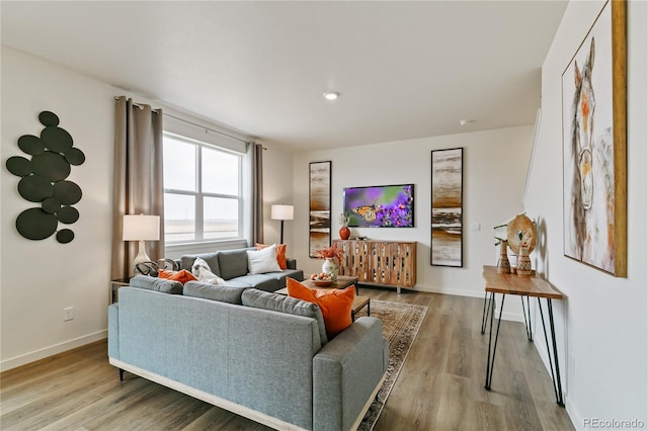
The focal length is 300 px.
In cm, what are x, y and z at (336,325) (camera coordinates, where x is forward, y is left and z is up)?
(173, -7, -63)

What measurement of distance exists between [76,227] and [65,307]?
2.47 feet

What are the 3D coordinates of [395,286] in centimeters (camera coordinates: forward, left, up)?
(506, -120, -120)

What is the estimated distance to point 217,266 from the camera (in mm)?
3830

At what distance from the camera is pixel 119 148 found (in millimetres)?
3205

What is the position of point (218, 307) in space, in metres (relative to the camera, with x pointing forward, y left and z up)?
(1.76, 0.62, -0.53)

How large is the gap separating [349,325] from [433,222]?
3660 millimetres

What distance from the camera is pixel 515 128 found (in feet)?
14.9

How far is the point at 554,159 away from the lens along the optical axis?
7.41ft

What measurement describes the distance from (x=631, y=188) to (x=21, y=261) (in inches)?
159

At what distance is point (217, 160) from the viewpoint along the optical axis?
4707 millimetres

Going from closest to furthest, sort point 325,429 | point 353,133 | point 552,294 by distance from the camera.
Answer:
point 325,429 → point 552,294 → point 353,133

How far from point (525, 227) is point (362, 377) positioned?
2.09 meters

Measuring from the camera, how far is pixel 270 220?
564cm

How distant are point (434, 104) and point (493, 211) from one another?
2071 mm

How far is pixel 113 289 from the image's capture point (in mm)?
3078

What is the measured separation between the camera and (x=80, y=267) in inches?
116

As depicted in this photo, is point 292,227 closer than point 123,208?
No

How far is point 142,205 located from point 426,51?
3254 millimetres

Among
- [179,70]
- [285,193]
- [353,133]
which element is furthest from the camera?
[285,193]

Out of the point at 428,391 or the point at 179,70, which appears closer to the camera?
the point at 428,391

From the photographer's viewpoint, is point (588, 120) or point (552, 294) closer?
point (588, 120)

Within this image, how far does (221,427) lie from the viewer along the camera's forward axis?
5.83 ft
